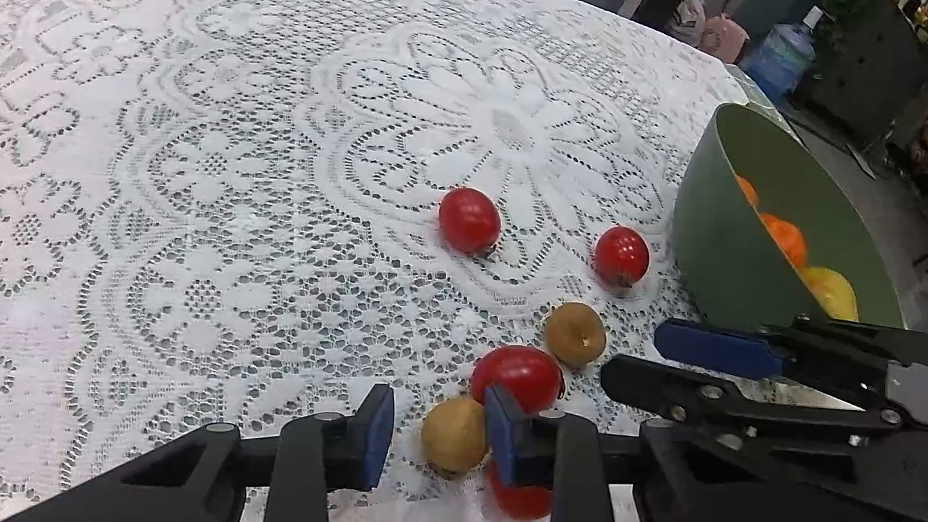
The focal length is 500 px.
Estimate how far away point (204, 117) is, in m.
0.23
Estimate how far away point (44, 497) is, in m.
0.12
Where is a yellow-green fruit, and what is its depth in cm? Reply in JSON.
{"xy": [455, 425], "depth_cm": 16.2}
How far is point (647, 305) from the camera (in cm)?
25.5
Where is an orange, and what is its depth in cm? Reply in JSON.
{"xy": [786, 234], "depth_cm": 25.9}
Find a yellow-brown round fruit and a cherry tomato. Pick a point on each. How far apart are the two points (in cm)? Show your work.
Yellow-brown round fruit: at (576, 336), depth ≈ 20.3 cm
Cherry tomato: at (469, 222), depth ≈ 21.9 cm
Difference across the image ≈ 6.7 cm
Depth difference = 21.9 - 20.3 = 1.6 cm
Distance = √(difference across the image² + depth difference²) = √(6.7² + 1.6²) = 6.9 cm
